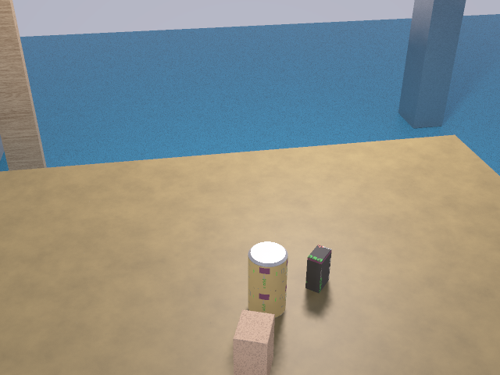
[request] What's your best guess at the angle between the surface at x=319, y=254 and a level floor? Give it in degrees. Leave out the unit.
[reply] 0
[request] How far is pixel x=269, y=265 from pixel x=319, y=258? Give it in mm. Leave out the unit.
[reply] 128
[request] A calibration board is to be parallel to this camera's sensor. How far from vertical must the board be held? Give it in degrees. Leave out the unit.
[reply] 31
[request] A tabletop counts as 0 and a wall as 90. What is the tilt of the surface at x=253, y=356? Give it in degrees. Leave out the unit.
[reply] 90
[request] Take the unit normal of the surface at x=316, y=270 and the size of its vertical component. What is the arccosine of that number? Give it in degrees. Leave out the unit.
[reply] 90
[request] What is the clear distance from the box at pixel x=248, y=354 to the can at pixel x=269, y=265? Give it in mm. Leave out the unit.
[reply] 78
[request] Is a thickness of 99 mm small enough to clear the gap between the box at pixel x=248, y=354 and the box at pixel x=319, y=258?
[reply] yep
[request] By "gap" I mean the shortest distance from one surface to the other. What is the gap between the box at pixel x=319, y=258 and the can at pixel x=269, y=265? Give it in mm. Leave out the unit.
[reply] 55
